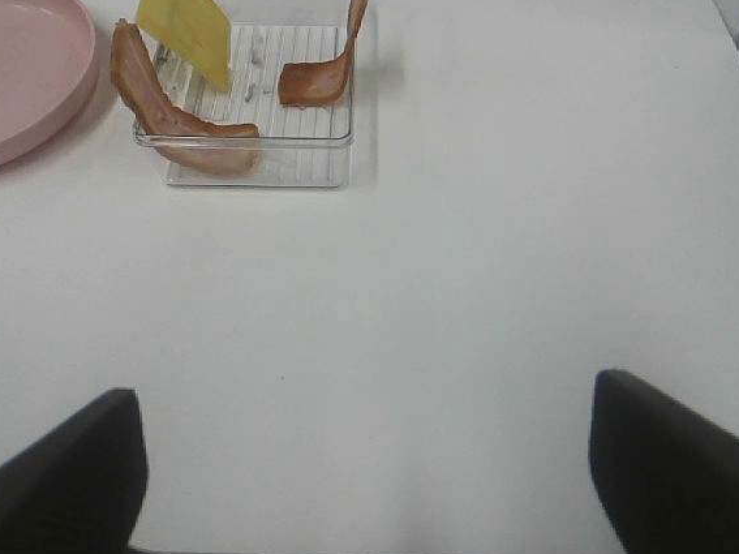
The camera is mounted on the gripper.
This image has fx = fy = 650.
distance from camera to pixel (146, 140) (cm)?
38.4 cm
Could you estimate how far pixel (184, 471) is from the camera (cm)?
32.7 cm
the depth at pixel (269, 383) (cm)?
35.2 cm
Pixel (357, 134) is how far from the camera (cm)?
45.4 cm
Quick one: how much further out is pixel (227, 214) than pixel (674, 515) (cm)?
31.7 cm
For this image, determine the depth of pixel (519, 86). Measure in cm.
48.2 cm
